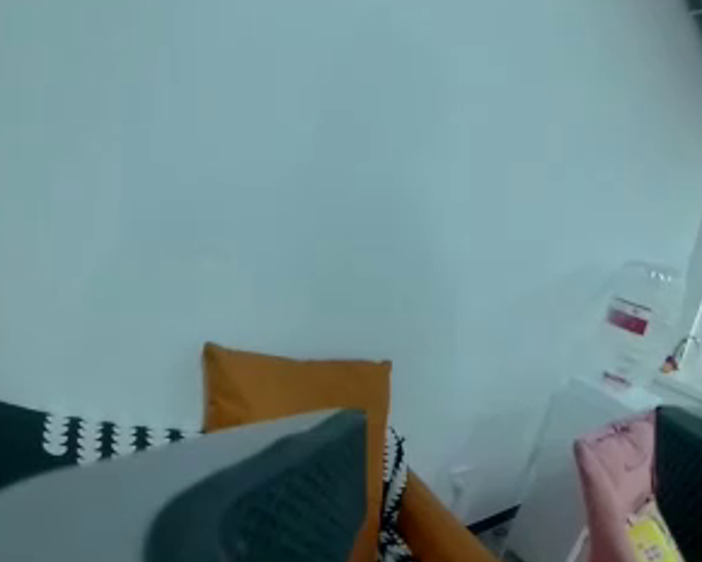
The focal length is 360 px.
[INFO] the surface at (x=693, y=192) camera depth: 1383 millimeters.
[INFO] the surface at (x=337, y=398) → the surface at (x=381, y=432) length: 130 millimeters.
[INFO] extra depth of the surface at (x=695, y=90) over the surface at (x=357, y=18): 497 millimeters.
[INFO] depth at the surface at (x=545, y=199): 955 millimeters.
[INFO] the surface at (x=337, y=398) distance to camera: 756 millimeters.
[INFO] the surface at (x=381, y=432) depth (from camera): 791 millimeters.
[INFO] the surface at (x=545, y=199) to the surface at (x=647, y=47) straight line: 870 millimeters.
